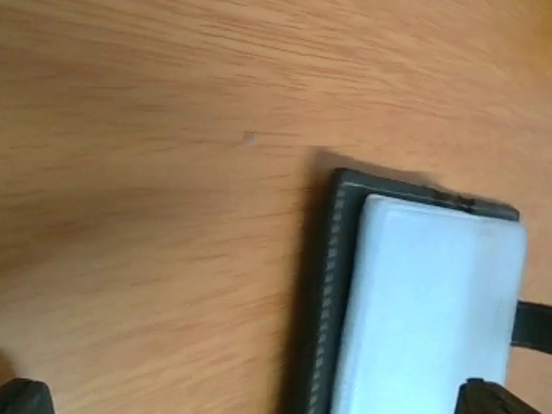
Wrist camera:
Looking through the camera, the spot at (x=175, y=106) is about 11.3cm away.
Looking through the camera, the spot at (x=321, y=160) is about 15.2cm away.
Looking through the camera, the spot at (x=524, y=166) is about 27.7cm away.
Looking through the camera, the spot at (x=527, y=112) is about 27.1cm away.
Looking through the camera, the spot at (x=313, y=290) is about 15.0cm away.
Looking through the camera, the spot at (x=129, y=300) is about 11.1cm away.
